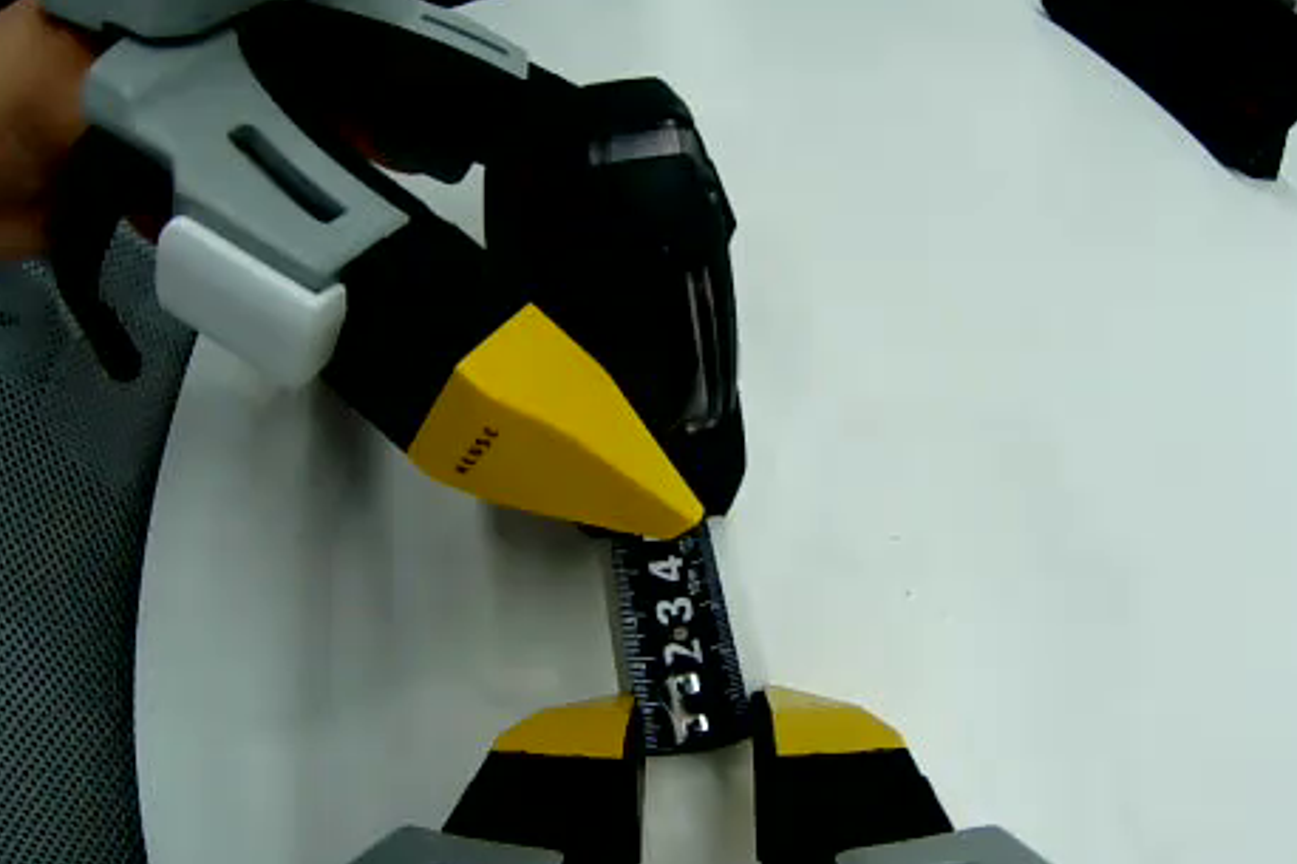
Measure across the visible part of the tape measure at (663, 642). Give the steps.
Actual size ~ 2.2 cm
Endpoints: (622, 652), (730, 628)
Size in the image = sqrt((730 - 622)**2 + (652 - 628)**2) = 111 px
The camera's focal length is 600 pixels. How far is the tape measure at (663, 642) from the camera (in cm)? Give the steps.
Distance = focal length * actual size / size in the image = 600 * 2.2 / 111 = 11.9 cm
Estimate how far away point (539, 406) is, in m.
0.088
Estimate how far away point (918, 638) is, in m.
0.126
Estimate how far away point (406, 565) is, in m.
0.143
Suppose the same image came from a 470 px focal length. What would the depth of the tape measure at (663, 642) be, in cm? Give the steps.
Distance = focal length * actual size / size in the image = 470 * 2.2 / 111 = 9.3 cm
